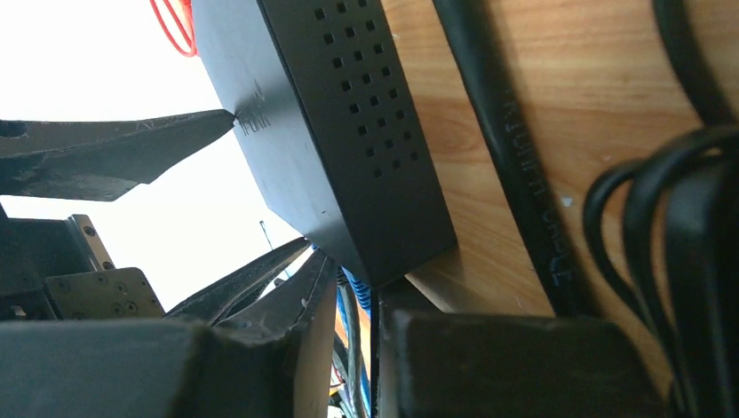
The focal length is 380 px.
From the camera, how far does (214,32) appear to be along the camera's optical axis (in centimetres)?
13.0

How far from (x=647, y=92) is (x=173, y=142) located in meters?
0.174

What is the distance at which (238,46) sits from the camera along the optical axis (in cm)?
10.7

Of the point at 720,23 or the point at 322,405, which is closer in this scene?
the point at 720,23

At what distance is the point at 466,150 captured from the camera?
78 mm

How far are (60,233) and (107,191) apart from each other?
29 millimetres

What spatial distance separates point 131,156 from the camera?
0.521 ft

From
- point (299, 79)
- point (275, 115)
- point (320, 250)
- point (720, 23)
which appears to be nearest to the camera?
point (720, 23)

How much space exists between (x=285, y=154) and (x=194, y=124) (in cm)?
7.7

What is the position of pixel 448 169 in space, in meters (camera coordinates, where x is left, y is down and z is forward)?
(-0.018, -0.009, 0.087)

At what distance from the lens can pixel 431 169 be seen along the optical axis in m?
0.092

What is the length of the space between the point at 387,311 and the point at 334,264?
0.044 m

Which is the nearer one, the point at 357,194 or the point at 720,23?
the point at 720,23

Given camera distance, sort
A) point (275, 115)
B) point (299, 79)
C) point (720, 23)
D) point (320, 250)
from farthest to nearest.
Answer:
point (320, 250), point (275, 115), point (299, 79), point (720, 23)

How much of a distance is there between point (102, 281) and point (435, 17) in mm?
167

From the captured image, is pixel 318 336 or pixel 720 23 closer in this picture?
pixel 720 23

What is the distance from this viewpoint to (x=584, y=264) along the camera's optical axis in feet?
0.201

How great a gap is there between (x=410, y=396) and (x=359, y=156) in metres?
0.062

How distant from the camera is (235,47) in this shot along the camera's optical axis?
0.110m

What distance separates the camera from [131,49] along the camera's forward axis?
0.563 metres

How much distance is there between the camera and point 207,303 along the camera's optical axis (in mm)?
139

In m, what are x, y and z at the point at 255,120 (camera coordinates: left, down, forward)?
(0.040, -0.031, 0.133)

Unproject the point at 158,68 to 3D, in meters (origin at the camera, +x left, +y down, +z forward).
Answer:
(0.329, -0.219, 0.584)
